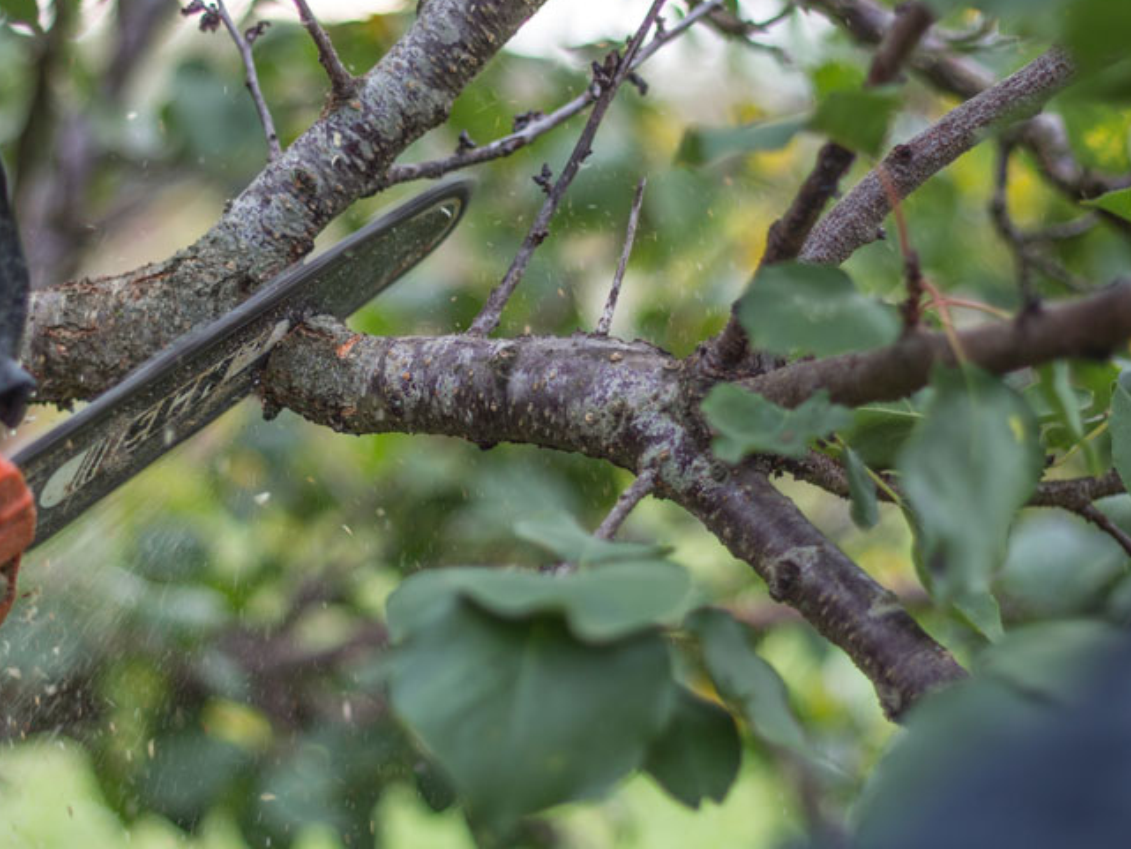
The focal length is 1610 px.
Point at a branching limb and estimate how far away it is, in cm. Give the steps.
Position in the image: (618, 435)
Opposite edges: (322, 318), (962, 673)
Size in the image = sqrt((962 - 322)^2 + (673 - 318)^2) = 732 px
Actual size: about 26.4 cm
Distance = focal length * actual size / size in the image = 1610 * 26.4 / 732 = 58.1 cm
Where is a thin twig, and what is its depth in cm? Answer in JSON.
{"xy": [588, 136], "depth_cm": 62.9}
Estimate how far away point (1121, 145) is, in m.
0.77
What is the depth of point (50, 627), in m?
0.84
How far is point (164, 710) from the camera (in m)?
0.85
